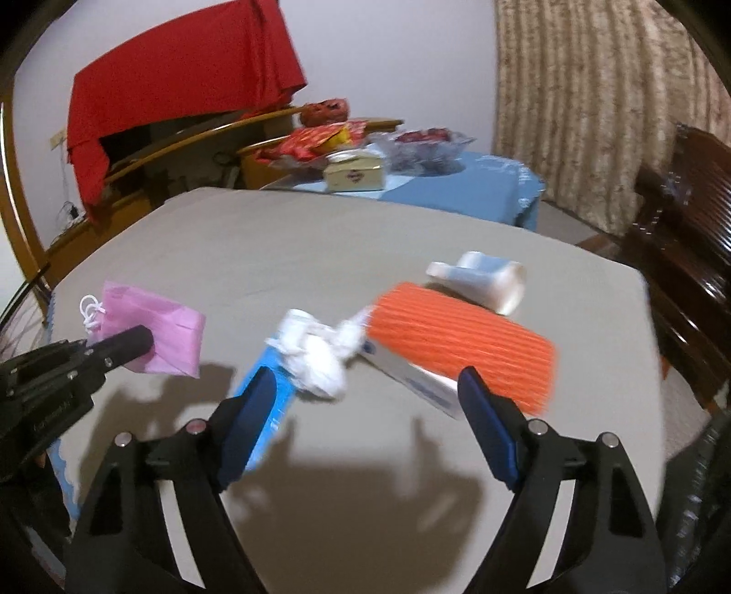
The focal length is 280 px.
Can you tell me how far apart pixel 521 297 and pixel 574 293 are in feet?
0.259

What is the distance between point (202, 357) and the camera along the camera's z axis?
0.773 ft

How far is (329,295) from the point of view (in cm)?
29.0

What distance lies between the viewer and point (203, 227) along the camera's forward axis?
49.6 cm

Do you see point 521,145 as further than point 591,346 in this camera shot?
Yes

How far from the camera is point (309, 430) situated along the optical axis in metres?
0.179

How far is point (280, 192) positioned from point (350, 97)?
1.253 meters

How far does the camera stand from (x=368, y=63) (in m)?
1.262

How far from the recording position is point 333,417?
0.611ft

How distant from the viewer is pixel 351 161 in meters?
0.511

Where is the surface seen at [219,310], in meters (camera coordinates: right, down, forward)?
(-0.168, 0.011, 0.288)

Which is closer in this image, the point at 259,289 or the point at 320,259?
the point at 259,289

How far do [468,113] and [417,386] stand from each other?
7.481ft

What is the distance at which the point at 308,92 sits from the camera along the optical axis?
1.254 metres

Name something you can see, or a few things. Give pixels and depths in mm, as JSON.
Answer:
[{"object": "worktop", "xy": [273, 238], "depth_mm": 407}]

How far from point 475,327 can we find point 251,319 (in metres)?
0.215

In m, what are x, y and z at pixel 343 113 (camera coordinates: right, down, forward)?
(-0.116, -0.911, 1.144)

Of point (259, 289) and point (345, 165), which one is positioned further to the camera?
point (345, 165)
